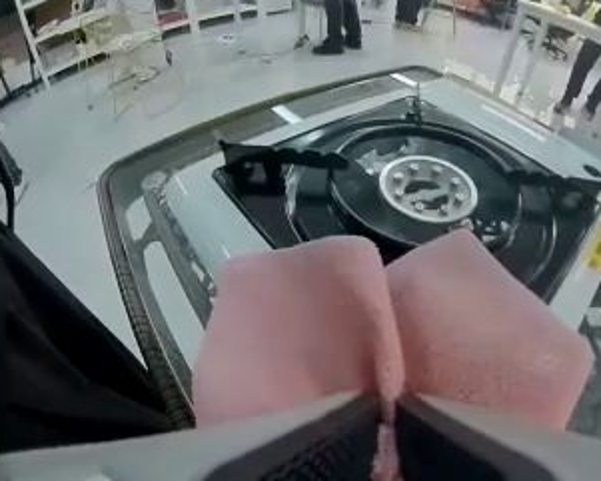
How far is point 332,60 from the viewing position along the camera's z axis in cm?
237.7

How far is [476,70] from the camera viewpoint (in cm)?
223.7

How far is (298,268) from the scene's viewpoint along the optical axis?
0.444 ft

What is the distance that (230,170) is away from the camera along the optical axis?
0.211 metres

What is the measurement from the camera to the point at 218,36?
3147mm

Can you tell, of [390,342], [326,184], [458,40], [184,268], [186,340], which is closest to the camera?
[390,342]

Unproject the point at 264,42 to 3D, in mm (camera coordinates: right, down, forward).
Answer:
(-414, -1796, 2566)

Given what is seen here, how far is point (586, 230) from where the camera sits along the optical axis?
144mm

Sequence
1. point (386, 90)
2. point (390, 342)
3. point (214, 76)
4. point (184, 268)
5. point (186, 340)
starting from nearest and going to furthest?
1. point (390, 342)
2. point (186, 340)
3. point (184, 268)
4. point (386, 90)
5. point (214, 76)

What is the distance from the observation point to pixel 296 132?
241mm

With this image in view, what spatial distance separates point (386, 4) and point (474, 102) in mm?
4208

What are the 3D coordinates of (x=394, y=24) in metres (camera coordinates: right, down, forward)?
(1.032, -2.779, 3.231)

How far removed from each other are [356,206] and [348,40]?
9.965 feet

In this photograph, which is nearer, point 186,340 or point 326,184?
point 326,184

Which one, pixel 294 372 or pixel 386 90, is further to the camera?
pixel 386 90

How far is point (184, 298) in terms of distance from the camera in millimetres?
254

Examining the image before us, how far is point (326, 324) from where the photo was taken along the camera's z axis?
124 millimetres

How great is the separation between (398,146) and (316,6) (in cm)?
324.2

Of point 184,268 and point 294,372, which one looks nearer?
point 294,372

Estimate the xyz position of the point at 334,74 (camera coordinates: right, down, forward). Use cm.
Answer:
(20.8, -128.7, 217.7)

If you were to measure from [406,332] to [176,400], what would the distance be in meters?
0.170

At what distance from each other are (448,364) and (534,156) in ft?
0.676

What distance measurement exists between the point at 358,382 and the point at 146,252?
0.828 ft
